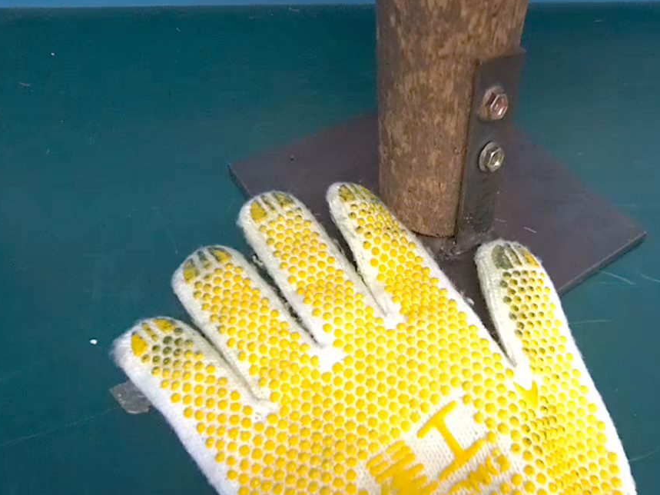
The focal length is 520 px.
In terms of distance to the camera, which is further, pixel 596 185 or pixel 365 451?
pixel 596 185

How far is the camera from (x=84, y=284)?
0.225 meters

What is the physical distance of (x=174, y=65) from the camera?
1.052ft

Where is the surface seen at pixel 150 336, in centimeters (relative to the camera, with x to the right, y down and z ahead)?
(-5.9, 3.0, 19.4)

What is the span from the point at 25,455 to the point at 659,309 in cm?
23.0

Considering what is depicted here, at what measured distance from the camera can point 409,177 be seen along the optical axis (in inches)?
7.74

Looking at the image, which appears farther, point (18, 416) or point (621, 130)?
point (621, 130)

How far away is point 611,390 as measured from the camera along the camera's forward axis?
169mm

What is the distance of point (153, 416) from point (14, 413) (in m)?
0.045

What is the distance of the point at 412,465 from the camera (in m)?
0.152

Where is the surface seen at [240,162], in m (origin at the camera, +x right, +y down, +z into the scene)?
(-0.039, -0.036, 0.260)

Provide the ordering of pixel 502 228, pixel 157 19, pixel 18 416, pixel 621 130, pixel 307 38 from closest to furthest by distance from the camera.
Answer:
pixel 18 416 < pixel 502 228 < pixel 621 130 < pixel 307 38 < pixel 157 19

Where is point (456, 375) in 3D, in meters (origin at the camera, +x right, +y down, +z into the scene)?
(0.042, 0.040, 0.163)

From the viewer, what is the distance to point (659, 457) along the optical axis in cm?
15.2

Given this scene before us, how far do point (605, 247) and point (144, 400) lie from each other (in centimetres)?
18.7

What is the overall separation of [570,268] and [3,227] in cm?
23.8

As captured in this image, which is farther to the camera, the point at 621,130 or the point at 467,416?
the point at 621,130

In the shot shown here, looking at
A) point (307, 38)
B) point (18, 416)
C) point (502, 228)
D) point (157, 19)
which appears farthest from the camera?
point (157, 19)

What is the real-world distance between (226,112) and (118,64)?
0.257 feet

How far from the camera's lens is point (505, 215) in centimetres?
22.0

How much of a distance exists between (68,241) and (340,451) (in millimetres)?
149

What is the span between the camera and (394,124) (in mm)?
189

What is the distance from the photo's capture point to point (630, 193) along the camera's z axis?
0.229 metres
